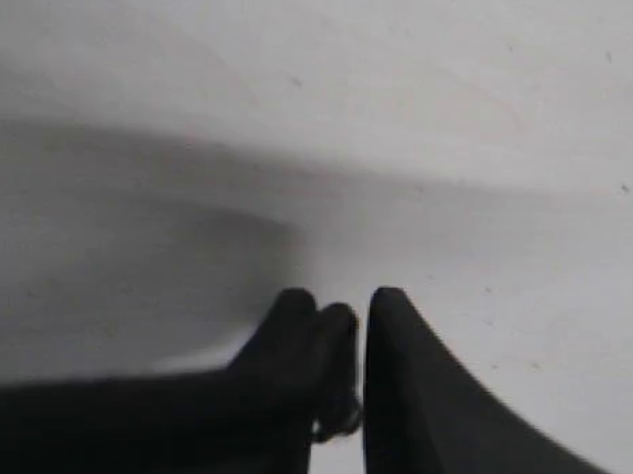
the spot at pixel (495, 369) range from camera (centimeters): 19
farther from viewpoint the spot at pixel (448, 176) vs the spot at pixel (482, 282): spot at pixel (482, 282)
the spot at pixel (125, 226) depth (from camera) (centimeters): 10
